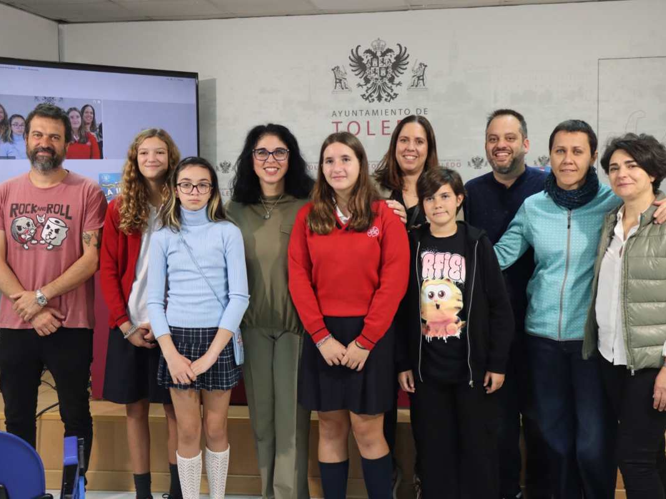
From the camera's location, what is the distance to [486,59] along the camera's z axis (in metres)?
4.50

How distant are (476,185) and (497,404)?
90 centimetres

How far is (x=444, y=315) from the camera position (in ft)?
7.08

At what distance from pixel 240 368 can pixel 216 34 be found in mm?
3282

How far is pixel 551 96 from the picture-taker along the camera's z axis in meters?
4.45

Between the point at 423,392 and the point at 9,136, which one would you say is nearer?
the point at 423,392

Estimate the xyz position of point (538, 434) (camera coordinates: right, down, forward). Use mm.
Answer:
(797, 718, 2402)

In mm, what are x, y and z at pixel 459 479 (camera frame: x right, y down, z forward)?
(464, 846, 2277)

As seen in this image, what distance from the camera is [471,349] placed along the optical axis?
2.15m

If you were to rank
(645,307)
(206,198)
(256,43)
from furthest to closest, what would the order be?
(256,43)
(206,198)
(645,307)

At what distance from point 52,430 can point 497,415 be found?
2120mm

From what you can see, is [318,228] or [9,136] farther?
[9,136]

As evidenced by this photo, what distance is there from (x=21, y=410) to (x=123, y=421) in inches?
22.1

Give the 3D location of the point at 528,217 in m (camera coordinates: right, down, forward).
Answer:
(0.73, -0.12, 2.30)

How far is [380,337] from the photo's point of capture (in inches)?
85.3

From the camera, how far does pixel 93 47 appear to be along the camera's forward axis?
195 inches

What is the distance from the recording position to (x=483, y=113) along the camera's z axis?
4555mm

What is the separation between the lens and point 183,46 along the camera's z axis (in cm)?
486

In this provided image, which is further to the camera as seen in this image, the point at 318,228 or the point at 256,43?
the point at 256,43

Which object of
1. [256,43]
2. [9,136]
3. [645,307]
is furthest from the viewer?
[256,43]

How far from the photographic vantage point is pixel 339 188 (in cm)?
222

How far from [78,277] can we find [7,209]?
0.41 meters

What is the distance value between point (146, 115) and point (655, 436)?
393 cm
